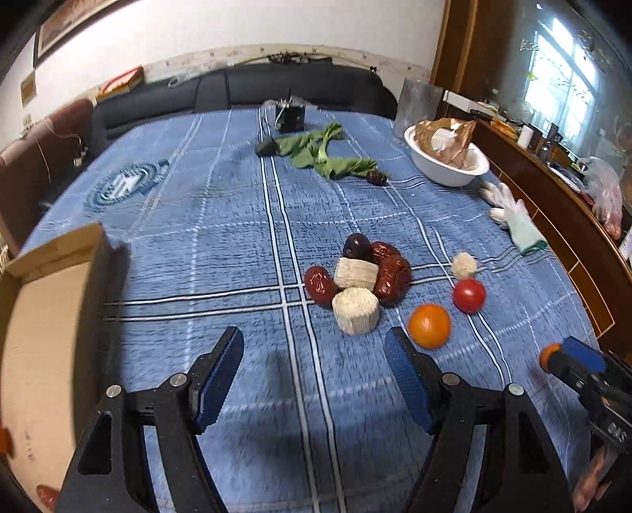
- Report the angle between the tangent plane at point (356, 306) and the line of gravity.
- Around 74°.
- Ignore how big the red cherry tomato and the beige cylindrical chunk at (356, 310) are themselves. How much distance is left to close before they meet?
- Around 8 centimeters.
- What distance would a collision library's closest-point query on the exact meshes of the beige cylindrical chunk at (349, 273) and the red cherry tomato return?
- Around 7 centimeters.
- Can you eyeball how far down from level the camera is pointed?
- Around 48°.
